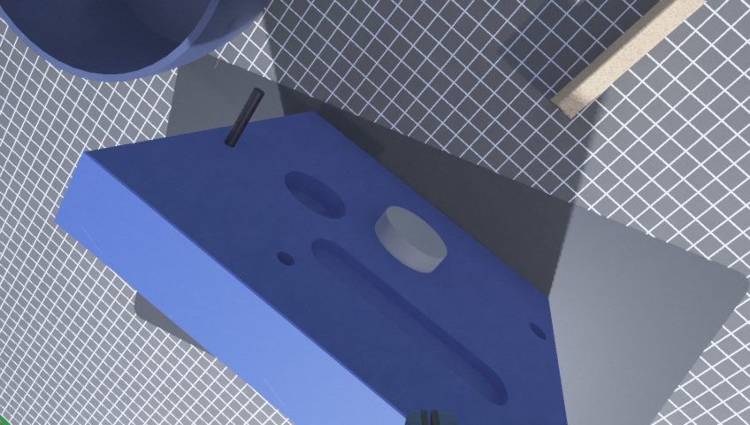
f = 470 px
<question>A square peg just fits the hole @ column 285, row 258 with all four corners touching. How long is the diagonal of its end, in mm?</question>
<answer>about 7 mm</answer>
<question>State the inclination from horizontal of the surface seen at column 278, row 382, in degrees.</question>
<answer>about 0 deg</answer>
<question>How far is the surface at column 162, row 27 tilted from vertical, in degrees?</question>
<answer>about 90 deg</answer>
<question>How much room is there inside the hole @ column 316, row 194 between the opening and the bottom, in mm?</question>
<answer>about 11 mm</answer>
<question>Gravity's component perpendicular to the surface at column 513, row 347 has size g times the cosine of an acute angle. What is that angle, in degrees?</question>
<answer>about 90 deg</answer>
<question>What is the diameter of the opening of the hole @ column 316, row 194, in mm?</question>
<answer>about 34 mm</answer>
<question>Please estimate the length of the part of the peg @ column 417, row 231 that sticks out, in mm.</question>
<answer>about 10 mm</answer>
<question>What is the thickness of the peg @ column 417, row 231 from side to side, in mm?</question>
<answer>about 37 mm</answer>
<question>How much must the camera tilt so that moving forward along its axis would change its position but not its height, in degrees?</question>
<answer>about 68 deg</answer>
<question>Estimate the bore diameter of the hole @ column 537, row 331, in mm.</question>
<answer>about 12 mm</answer>
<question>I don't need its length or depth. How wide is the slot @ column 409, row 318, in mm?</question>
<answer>about 21 mm</answer>
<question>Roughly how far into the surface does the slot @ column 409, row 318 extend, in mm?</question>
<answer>about 5 mm</answer>
